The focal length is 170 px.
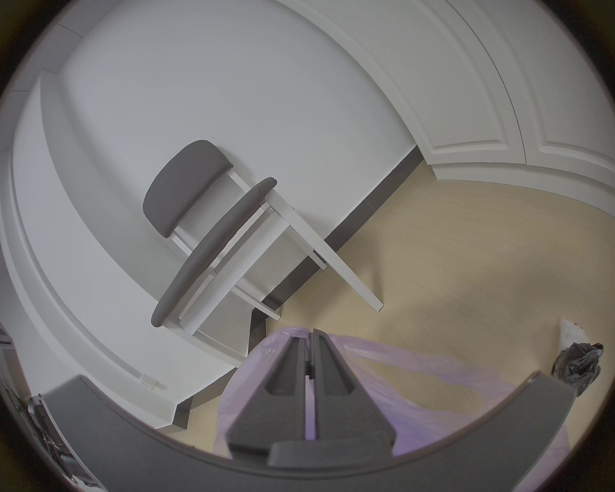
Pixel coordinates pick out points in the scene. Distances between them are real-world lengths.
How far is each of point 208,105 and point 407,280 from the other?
95.3 centimetres

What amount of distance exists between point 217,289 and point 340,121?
79.4 centimetres

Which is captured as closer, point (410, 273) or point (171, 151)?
point (410, 273)

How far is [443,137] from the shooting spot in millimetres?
401

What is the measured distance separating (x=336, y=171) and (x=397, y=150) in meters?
0.382

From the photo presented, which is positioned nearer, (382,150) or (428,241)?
(428,241)

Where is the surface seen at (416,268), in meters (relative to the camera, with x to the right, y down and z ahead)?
(0.320, 0.064, 0.431)

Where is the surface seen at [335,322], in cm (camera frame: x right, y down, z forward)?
(9.4, 25.2, 51.4)

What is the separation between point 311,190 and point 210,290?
565 mm

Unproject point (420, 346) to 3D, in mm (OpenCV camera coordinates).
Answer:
(249, 220, 285)

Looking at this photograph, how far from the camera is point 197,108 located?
0.467m

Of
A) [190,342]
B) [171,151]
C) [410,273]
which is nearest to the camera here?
[190,342]

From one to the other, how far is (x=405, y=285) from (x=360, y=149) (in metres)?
0.625

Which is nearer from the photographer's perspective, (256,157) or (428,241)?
(428,241)

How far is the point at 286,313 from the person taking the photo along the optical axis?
74.1 cm

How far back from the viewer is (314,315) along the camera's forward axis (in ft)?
1.999

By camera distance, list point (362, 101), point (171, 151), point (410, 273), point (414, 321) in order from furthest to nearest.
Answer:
point (362, 101) → point (171, 151) → point (410, 273) → point (414, 321)

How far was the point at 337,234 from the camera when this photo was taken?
78.0cm

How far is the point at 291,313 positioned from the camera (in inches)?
28.31

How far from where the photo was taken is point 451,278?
33.0 centimetres

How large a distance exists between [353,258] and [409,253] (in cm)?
24.3

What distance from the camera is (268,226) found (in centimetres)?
29.6

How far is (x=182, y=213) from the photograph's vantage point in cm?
51.8
